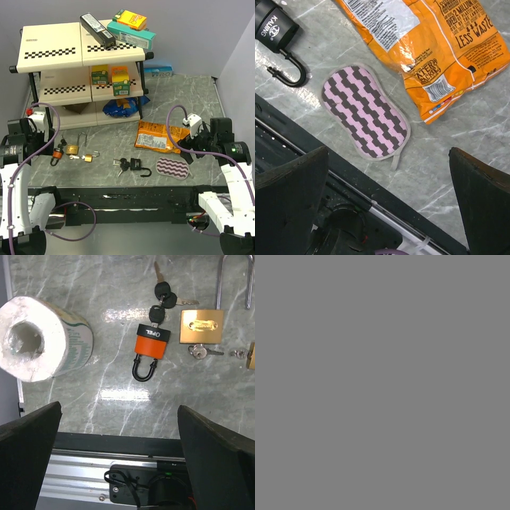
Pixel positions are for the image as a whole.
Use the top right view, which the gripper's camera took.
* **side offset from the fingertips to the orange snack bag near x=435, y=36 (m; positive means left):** -0.056
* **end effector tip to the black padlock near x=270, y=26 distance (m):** 0.257
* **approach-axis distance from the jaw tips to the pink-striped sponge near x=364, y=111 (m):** 0.134
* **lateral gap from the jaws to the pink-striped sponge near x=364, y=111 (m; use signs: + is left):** +0.042
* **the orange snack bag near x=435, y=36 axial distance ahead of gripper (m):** 0.192
